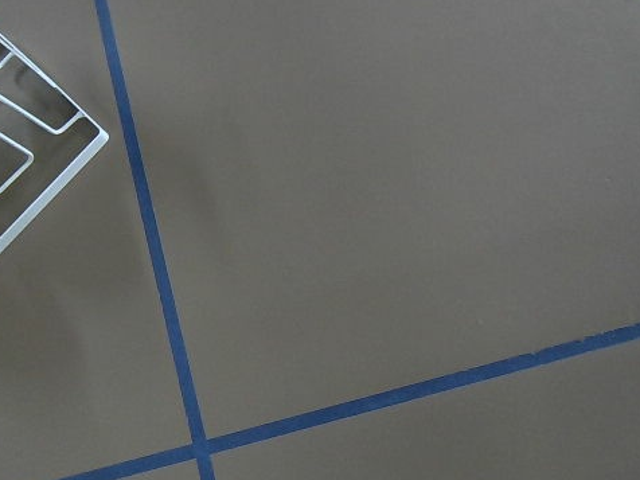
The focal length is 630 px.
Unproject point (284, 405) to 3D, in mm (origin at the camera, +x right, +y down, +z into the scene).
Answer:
(-25, 114, 430)

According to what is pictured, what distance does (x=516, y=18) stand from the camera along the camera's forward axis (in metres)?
0.466

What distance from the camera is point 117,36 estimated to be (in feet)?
1.599

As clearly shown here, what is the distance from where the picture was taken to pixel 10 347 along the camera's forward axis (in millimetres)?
451

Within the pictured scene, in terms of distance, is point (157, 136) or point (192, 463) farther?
point (157, 136)

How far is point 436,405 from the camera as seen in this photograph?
42.3 cm

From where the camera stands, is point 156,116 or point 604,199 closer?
point 604,199

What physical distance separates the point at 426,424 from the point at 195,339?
0.169 m

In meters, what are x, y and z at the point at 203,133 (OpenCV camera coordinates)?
(-0.088, -0.080, 0.468)

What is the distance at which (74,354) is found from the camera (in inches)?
17.58

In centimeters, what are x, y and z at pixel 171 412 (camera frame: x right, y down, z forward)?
(-10.4, 12.0, 43.4)

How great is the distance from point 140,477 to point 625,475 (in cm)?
32.1

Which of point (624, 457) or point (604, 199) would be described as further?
point (604, 199)

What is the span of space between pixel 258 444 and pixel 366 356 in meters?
0.094

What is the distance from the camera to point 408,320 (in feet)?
1.423

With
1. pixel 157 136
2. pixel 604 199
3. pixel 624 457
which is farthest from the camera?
pixel 157 136

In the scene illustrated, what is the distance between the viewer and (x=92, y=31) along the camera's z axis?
0.489 m

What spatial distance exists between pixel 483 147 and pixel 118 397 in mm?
314

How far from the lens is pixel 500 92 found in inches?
18.01

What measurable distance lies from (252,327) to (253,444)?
0.259 ft

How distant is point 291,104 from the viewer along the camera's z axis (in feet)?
1.534

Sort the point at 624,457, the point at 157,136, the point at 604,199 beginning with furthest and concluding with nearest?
the point at 157,136, the point at 604,199, the point at 624,457

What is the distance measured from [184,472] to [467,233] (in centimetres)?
25.6
